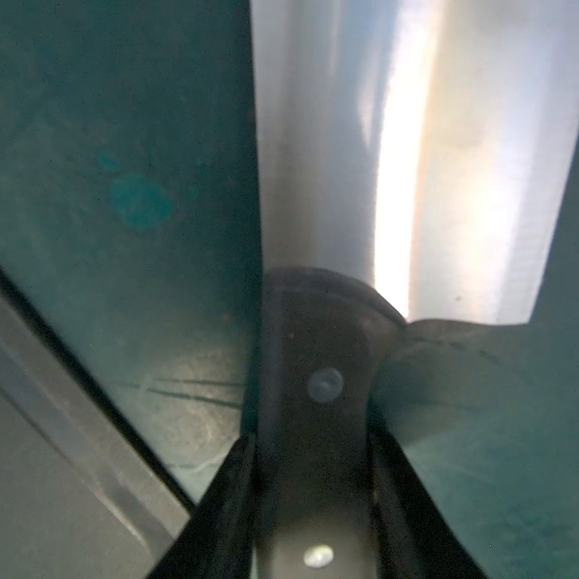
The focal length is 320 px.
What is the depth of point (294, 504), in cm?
7.7
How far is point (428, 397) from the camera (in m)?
0.083
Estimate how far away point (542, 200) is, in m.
0.067
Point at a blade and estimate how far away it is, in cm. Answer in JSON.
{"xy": [423, 101], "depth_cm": 6.1}
